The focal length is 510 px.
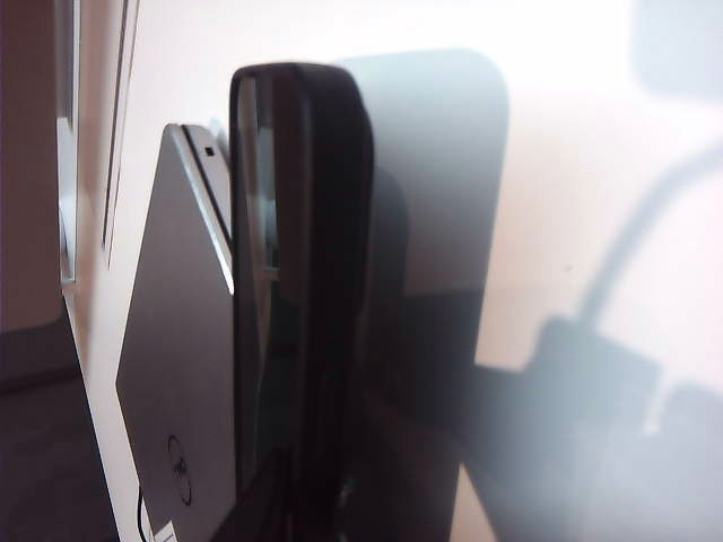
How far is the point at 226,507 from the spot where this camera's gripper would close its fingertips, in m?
0.138

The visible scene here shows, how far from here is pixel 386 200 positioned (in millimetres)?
132

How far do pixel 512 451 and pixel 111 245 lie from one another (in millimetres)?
370

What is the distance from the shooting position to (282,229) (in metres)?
0.089

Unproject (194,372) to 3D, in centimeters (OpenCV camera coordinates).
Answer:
(-7.3, 4.3, 21.6)

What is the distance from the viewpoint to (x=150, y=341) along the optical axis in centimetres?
27.0

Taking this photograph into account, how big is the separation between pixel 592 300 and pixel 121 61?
0.299m

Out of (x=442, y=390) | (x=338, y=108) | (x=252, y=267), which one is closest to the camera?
(x=338, y=108)

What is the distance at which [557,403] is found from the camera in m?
0.100

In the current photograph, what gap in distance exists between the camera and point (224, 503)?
0.700 ft

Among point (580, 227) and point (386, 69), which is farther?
point (386, 69)

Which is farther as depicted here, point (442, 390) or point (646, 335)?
point (442, 390)

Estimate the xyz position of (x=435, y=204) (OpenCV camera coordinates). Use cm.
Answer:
(1.6, -1.5, 11.8)

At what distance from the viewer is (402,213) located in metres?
0.128

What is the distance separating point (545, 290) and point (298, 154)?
5.3 cm

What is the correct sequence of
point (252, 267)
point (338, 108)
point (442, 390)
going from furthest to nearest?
point (442, 390)
point (252, 267)
point (338, 108)

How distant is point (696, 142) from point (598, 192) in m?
0.016

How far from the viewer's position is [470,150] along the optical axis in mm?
107

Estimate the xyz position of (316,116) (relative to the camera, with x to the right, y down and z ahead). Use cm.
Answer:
(-0.7, -2.2, 7.5)

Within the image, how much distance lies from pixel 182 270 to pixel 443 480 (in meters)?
0.131

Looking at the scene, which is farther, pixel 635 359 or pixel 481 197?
pixel 481 197

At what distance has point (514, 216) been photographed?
0.332ft

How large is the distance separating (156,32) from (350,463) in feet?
0.768

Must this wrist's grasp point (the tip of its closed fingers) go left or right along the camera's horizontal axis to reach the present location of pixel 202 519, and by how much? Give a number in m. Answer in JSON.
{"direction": "left", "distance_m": 0.068}

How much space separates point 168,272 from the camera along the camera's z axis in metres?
0.221

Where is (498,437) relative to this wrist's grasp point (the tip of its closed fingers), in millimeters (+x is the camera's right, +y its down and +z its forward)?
(38, 0, 19)

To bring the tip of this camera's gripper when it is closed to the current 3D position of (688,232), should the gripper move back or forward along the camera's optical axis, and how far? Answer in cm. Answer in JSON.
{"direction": "back", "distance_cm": 1.9}
